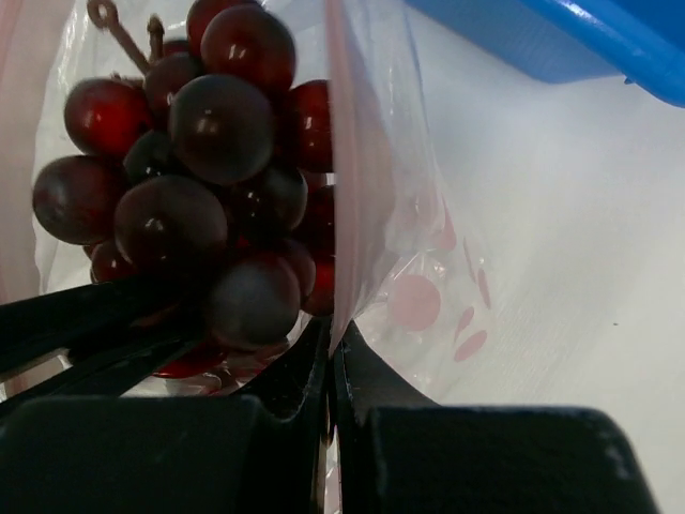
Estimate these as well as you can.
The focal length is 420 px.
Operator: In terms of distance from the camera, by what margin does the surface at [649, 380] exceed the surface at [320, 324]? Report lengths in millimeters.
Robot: 209 mm.
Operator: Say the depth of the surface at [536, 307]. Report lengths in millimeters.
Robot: 316 mm.
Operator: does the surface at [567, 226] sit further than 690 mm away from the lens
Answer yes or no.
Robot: No.
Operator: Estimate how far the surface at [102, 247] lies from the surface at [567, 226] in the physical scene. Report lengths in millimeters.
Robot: 307 mm.
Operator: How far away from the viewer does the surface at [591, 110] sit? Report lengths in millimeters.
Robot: 293 mm.
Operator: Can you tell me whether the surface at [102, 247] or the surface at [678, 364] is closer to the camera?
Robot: The surface at [102, 247].
